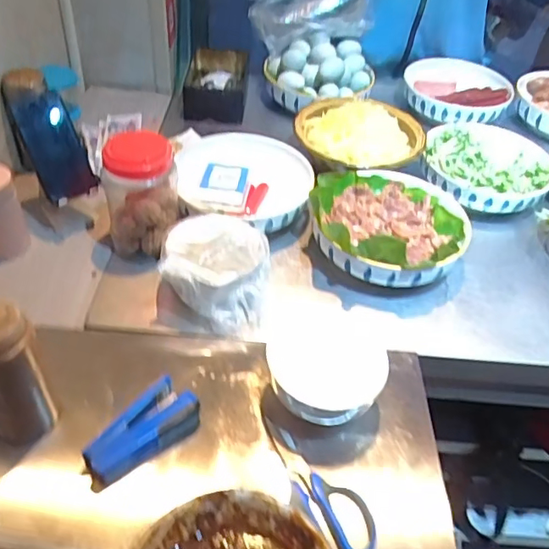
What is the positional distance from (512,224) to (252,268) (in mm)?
507

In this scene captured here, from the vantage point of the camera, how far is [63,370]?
0.633m

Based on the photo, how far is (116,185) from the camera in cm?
71.6

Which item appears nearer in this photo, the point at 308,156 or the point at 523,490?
the point at 308,156

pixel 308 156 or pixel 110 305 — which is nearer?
pixel 110 305

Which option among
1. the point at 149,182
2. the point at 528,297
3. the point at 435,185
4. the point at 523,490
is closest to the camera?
the point at 149,182

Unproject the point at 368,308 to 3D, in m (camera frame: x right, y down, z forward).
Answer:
(0.130, 0.048, 0.755)

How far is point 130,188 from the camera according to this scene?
0.715 m

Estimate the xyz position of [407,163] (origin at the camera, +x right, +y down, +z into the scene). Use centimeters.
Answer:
(22.5, -18.8, 91.2)

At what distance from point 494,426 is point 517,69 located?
102.6cm

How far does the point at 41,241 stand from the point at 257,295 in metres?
0.337

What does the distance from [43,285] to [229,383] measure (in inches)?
11.99

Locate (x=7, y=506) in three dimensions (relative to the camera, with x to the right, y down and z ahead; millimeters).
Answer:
(-365, 316, 739)

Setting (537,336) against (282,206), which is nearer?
(537,336)

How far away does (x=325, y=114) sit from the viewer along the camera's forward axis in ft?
3.177

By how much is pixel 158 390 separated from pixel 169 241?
21.4cm

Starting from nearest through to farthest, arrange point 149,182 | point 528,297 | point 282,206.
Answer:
point 149,182 < point 528,297 < point 282,206

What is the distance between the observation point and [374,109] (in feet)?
3.198

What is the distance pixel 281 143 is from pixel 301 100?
0.750 feet

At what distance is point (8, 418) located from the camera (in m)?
0.560

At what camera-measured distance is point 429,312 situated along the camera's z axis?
76.0 centimetres

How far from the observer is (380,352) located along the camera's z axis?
2.296ft

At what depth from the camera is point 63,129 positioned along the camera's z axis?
765 millimetres
